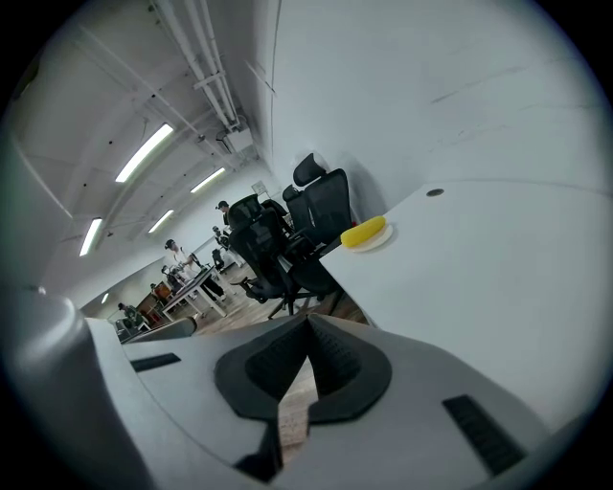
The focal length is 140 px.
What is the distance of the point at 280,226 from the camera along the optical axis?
1301 millimetres

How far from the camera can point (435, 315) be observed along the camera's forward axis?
0.503ft

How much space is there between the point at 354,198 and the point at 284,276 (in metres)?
0.93

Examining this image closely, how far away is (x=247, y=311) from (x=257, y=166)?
15.259 feet

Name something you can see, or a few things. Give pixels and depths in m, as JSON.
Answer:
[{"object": "plate", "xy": [373, 244], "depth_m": 0.390}]

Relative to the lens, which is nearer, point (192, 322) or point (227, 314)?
point (192, 322)

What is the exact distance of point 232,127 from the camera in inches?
86.99

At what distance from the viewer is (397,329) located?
0.17 m

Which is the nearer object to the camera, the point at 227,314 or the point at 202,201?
the point at 227,314

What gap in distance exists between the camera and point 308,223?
1755 mm

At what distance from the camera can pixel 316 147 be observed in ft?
4.15

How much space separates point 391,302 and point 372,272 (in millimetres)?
99

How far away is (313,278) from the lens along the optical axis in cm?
102.5

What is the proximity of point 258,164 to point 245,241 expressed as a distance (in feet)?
15.53

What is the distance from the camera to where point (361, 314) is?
3.477 feet

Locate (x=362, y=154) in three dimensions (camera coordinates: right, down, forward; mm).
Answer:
(339, -587, 819)

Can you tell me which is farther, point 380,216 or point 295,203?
point 295,203

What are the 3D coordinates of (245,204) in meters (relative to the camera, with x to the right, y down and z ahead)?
(-0.484, -0.306, 1.013)
